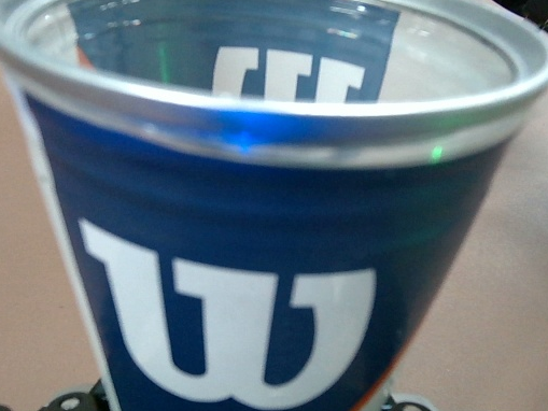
Give a pixel on a can, and its distance along the optical axis in mm.
(249, 269), 70 mm
Does the surface at (309, 409) sit beyond the 60 mm mark from the camera? Write 1 for yes and 0 for no.
1
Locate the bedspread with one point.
I can't tell, because I don't see any bedspread.
